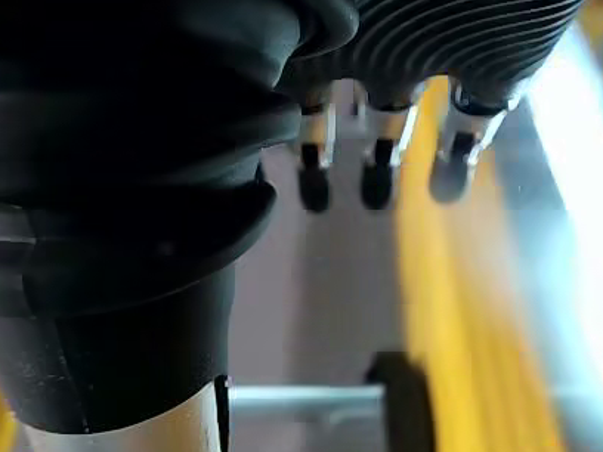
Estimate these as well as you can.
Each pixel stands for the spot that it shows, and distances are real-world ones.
How far is point <297, 42> from point <488, 87>? Answer: 7.6cm
Need the farther of point <297, 42> and point <479, 105> from the camera. Answer: point <479, 105>
Compute the depth of point <48, 440> in camera coordinates. Answer: 8.3cm
In terms of depth, which comes first from the camera: point <498, 11> or point <488, 87>? Answer: point <498, 11>
What distance separates point <210, 436> from the camera? Answer: 9.5cm
Please report the distance between the lens and point <482, 383>. Answer: 31.4cm
